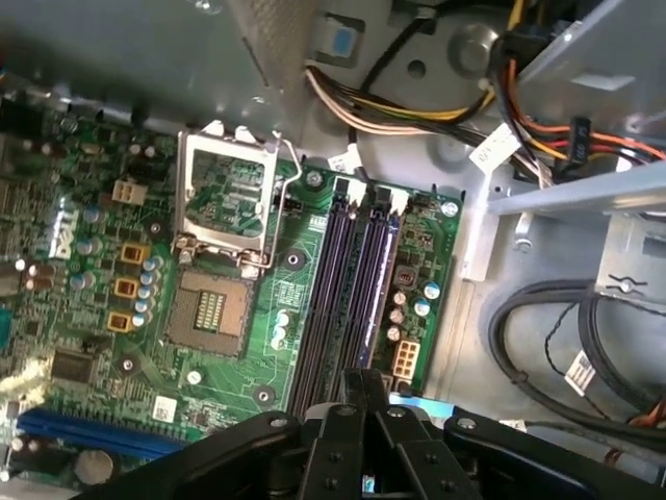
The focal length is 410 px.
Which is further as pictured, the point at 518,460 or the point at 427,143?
the point at 427,143

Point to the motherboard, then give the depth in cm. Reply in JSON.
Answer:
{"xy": [105, 345], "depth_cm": 21.7}

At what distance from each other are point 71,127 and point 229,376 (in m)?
0.15

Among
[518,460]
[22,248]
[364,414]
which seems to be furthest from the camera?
[22,248]

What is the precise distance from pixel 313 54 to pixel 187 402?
19.4cm

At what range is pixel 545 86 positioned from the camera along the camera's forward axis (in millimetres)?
168

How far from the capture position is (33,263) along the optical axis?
0.708 feet

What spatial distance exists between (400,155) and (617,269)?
11.5 cm

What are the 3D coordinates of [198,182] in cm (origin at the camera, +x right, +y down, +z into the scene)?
(-7.0, -3.7, 21.3)

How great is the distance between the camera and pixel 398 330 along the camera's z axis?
206 millimetres

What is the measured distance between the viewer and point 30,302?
218 mm

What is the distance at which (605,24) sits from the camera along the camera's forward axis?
0.12 metres

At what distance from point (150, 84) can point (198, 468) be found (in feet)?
0.46

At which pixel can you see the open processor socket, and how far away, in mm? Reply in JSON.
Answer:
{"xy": [213, 306], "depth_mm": 217}

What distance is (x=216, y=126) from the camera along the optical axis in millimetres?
186

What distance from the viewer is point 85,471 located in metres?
0.22

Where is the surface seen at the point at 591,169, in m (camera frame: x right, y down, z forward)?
(0.126, -0.042, 0.199)

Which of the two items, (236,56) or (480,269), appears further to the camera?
(480,269)

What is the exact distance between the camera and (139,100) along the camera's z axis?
0.624 feet
